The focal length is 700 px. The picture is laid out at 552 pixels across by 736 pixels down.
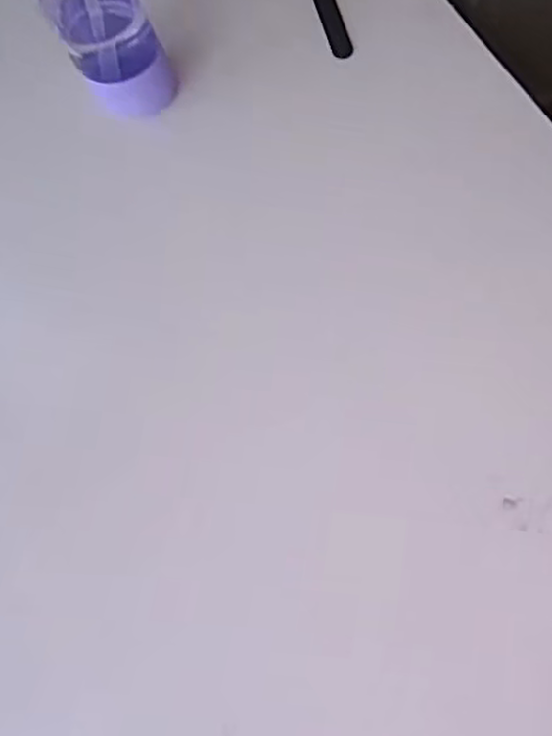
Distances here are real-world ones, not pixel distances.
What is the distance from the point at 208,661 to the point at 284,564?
0.22m

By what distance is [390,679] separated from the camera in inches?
53.91

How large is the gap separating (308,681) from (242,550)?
0.28 m

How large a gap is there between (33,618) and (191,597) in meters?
0.27

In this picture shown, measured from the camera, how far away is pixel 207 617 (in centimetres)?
142.4

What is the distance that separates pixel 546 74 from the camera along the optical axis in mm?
879

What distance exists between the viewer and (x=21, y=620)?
4.501ft

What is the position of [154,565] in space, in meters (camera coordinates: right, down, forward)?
(-0.212, 0.377, 1.457)

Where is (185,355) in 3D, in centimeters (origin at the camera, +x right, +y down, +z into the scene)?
(-16.8, -3.0, 153.9)

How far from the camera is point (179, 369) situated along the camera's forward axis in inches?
60.62

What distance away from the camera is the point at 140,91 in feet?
2.01

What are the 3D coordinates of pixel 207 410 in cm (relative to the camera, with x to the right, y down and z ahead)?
(-12.2, 8.5, 153.6)

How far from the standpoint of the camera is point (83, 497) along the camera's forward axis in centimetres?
148.4

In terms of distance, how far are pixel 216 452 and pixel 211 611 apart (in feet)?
1.01

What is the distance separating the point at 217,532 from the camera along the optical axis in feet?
4.90

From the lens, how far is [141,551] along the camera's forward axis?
146.8cm

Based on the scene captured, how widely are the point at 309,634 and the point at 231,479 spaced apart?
347 millimetres

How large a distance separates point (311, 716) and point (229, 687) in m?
0.16
